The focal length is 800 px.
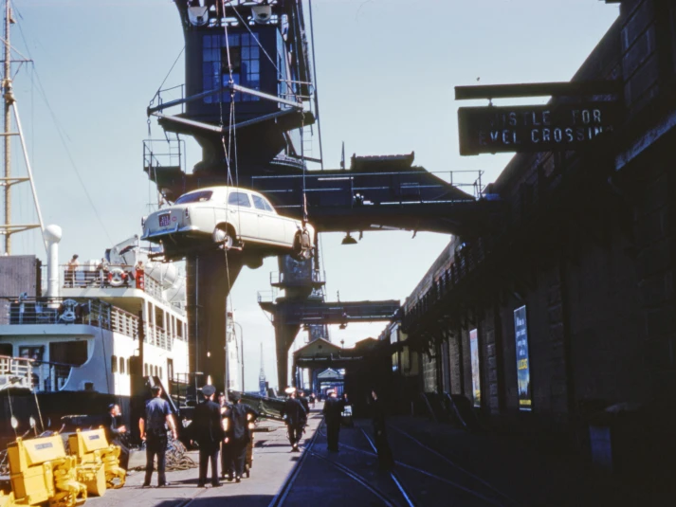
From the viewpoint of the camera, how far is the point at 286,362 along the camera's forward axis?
68443 millimetres

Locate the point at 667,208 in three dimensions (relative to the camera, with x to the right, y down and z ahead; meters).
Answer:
(5.07, -0.68, 12.31)

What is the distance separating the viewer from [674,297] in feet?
39.8

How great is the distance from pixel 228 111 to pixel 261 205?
28.8ft

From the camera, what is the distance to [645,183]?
1322 centimetres

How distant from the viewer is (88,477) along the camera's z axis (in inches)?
496

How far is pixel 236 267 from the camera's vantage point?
109ft

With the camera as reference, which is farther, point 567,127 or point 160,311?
point 160,311

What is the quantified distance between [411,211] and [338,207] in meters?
3.00

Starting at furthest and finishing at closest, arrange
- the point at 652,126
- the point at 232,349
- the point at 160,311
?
the point at 232,349, the point at 160,311, the point at 652,126

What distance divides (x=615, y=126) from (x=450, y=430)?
16200mm

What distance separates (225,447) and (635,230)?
27.0 ft

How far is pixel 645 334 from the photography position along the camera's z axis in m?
13.5

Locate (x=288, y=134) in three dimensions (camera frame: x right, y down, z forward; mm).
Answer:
(-2360, -5718, 38346)

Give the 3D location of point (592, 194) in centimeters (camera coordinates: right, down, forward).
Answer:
(471, -109, 1484)

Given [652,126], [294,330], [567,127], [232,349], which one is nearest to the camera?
[652,126]

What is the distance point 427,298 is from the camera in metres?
40.3

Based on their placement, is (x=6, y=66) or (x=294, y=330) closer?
(x=6, y=66)

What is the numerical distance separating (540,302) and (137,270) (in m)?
18.3

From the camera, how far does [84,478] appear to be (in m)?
12.5

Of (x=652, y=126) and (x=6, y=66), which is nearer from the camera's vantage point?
(x=652, y=126)

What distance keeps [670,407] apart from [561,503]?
9.19ft

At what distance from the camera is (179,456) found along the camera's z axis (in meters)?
18.3
